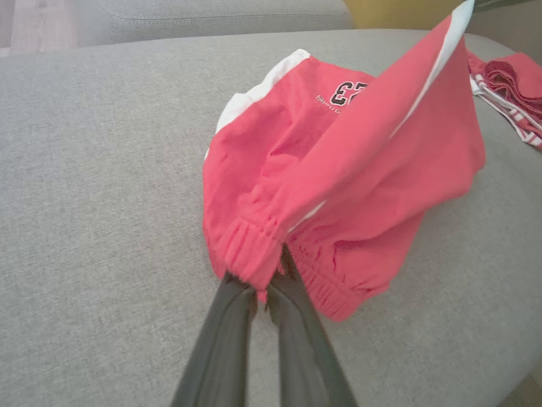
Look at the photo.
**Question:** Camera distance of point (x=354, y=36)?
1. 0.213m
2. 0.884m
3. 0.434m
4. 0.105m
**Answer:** 3. 0.434m

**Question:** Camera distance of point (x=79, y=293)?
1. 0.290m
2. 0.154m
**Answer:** 2. 0.154m

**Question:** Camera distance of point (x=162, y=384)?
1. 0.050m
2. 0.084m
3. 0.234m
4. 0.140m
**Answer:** 4. 0.140m

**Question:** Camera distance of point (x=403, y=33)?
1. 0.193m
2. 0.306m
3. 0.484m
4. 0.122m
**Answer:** 3. 0.484m

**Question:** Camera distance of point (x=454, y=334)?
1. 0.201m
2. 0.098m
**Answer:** 1. 0.201m

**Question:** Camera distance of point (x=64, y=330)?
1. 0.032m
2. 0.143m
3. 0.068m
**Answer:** 2. 0.143m

